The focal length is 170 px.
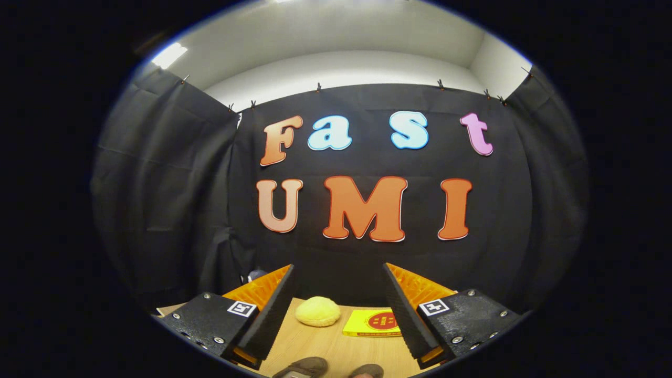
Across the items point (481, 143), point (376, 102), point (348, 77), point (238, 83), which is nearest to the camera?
point (481, 143)

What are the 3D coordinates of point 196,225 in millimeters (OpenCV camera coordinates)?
(-896, 207, 761)

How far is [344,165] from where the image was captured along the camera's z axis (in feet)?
2.649

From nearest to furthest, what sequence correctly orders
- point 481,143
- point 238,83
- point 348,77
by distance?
point 481,143, point 348,77, point 238,83

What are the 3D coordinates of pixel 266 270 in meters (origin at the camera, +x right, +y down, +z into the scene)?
(-0.454, 0.516, 0.881)

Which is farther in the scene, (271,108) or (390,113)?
(271,108)

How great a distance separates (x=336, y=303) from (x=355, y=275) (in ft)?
0.713

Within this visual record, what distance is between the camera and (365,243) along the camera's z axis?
72.3 centimetres

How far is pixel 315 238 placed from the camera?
789 millimetres

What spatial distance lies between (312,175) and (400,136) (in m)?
0.490

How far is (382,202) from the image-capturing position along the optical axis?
729 millimetres

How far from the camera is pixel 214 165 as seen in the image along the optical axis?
0.930 m

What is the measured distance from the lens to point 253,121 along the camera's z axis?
3.498ft

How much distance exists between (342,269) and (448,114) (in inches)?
42.09

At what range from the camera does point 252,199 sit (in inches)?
37.50

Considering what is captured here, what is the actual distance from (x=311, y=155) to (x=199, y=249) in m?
0.961

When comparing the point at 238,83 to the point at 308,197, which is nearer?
the point at 308,197

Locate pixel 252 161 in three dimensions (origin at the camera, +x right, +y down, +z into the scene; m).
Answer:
(-0.582, -0.253, 0.992)

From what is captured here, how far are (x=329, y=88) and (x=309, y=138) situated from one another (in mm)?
468

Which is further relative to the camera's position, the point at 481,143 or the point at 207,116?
the point at 207,116

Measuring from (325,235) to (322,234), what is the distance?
1.7 cm

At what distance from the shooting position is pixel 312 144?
34.60 inches

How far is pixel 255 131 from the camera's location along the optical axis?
1037mm
